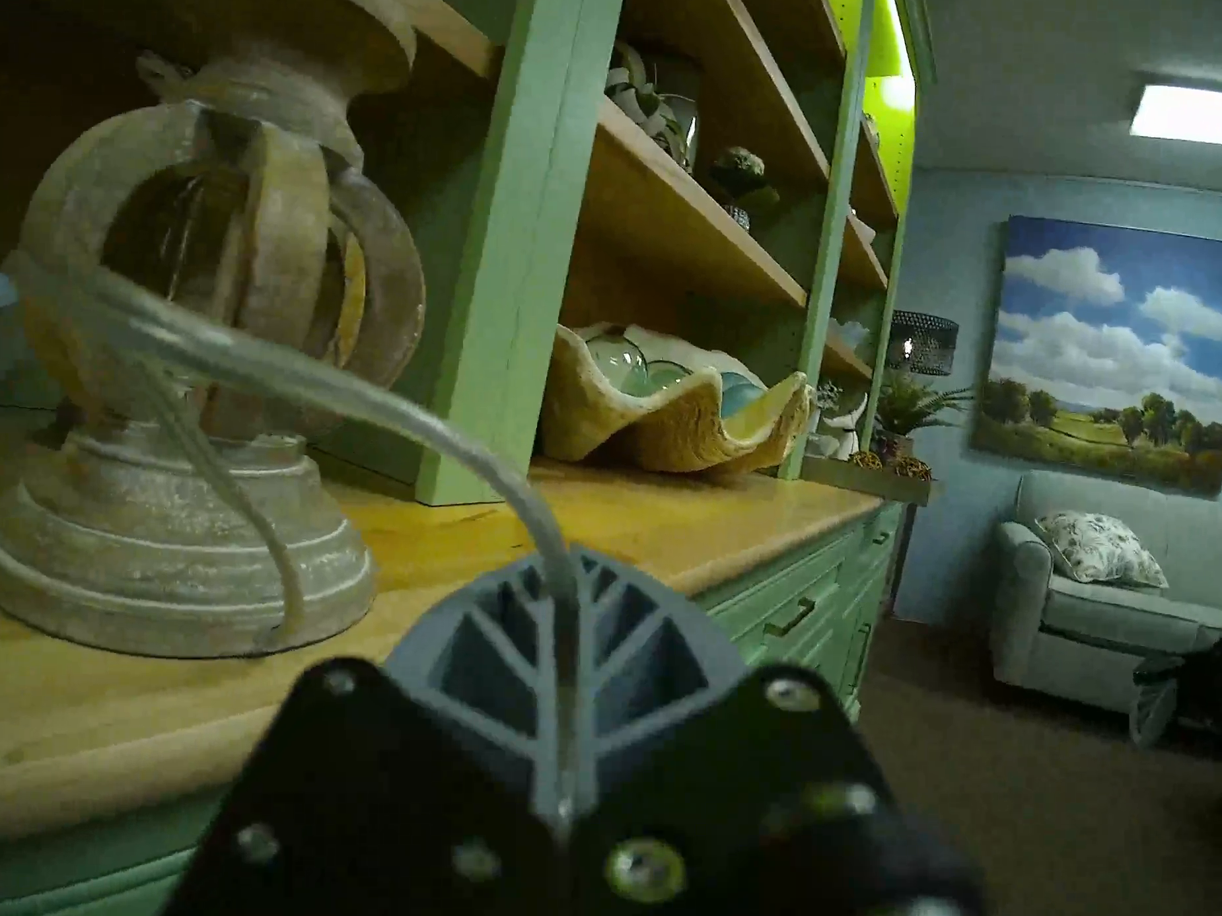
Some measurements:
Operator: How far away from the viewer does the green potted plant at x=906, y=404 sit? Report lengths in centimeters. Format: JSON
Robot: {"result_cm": 283.1}
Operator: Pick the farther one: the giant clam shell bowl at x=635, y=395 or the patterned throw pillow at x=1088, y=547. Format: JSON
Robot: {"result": "patterned throw pillow"}
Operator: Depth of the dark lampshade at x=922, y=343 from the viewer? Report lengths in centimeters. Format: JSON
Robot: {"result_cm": 306.4}
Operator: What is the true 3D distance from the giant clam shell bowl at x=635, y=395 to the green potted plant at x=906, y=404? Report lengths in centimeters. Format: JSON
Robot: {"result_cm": 251.6}
